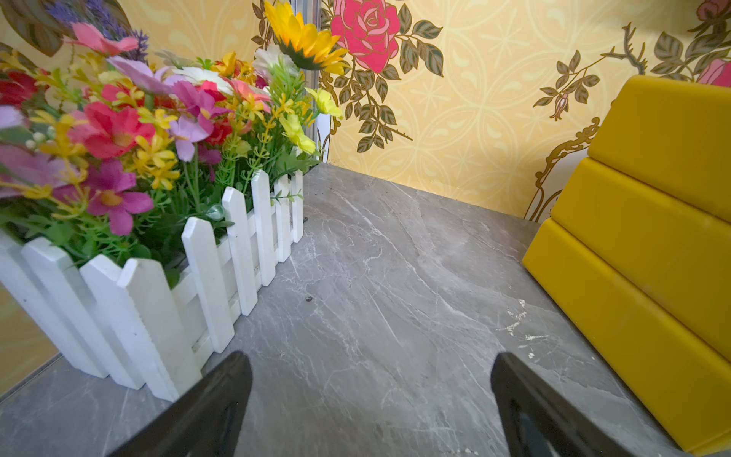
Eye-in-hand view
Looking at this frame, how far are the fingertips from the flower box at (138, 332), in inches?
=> 5.1 in
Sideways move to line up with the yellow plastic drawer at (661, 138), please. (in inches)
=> 9.6 in to the right
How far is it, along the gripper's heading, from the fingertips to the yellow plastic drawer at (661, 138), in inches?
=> 6.1 in
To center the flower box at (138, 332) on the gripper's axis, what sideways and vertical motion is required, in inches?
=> 4.8 in to the left and 0.9 in down
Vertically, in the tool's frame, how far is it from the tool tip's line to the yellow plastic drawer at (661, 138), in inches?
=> 2.0 in up
